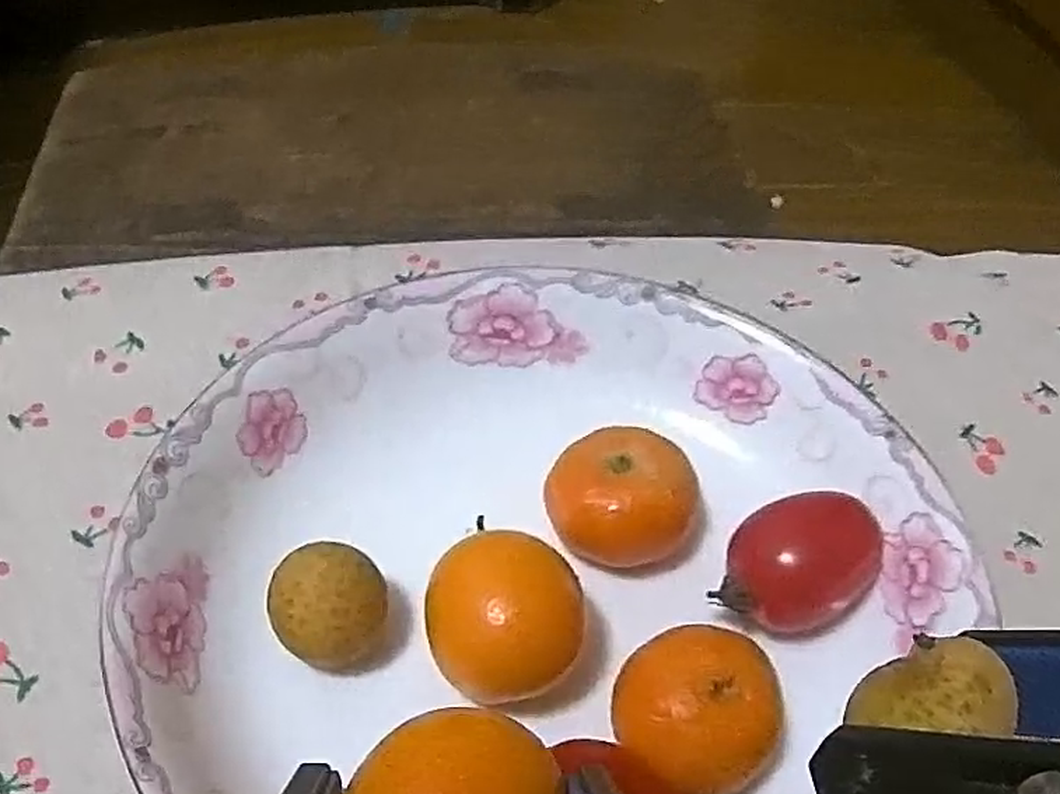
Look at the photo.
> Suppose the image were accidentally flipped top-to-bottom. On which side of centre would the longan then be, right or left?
left
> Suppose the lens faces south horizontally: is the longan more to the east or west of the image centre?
east
